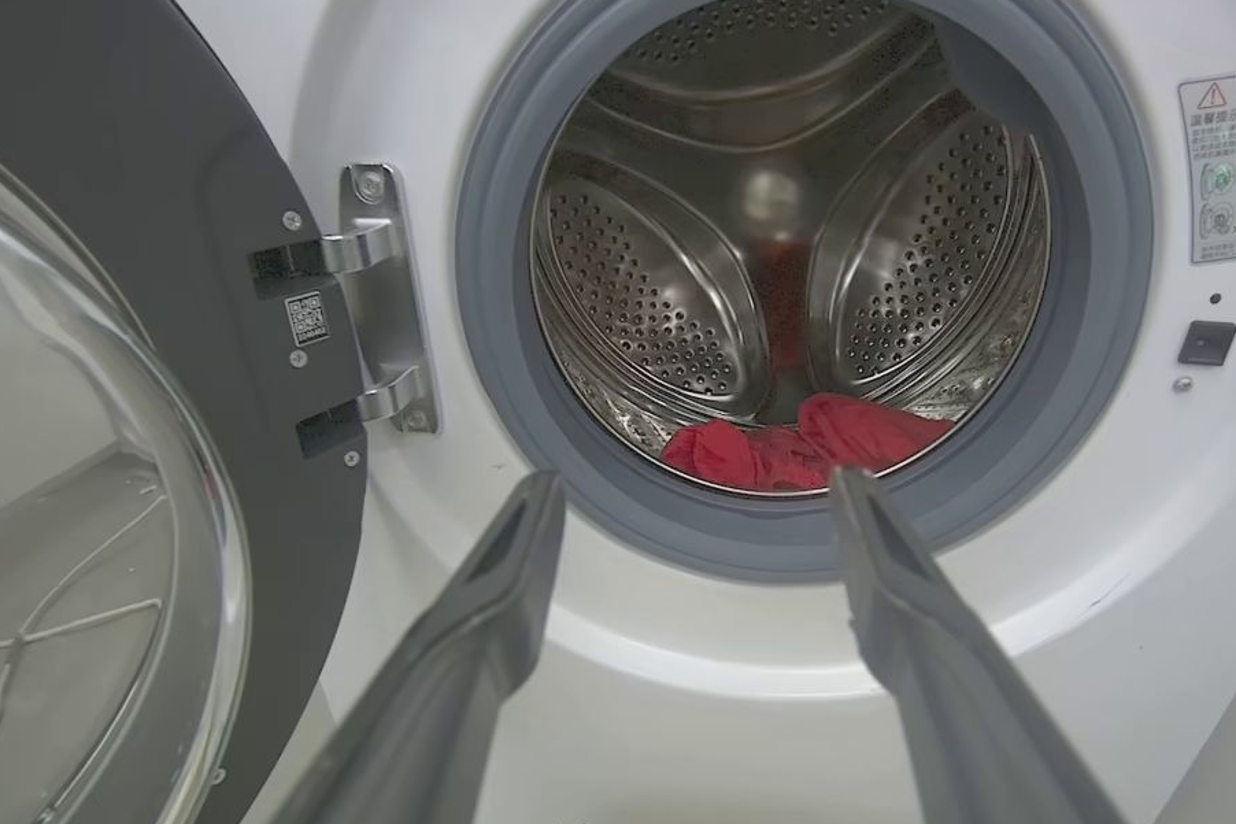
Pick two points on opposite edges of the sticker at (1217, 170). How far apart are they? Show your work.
Actual span ~ 8.1 cm
Endpoints: (1210, 78), (1224, 260)
Span in the image = sqrt((1224 - 1210)**2 + (260 - 78)**2) = 183 px
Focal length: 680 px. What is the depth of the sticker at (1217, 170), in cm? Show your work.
Depth = focal length * actual span / span in the image = 680 * 8.1 / 183 = 30.1 cm
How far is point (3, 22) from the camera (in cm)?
18.1
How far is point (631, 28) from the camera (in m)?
0.282
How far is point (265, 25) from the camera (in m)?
0.278
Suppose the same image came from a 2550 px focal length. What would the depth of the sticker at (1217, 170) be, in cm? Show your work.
Depth = focal length * actual span / span in the image = 2550 * 8.1 / 183 = 112.9 cm
